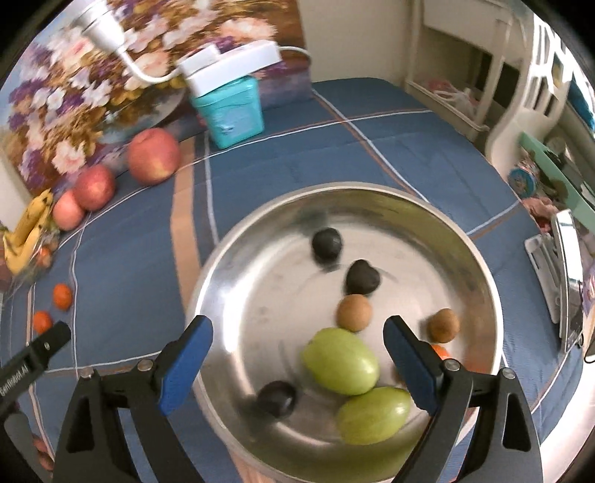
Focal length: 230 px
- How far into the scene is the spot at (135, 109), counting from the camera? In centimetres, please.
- 22.7 centimetres
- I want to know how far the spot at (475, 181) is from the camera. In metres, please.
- 0.213 metres
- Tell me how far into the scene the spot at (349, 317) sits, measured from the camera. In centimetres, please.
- 14.6 centimetres
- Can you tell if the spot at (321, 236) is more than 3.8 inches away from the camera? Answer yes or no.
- yes
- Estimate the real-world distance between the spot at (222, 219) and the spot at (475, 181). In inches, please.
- 12.0 inches
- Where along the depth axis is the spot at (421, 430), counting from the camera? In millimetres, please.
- 109 millimetres
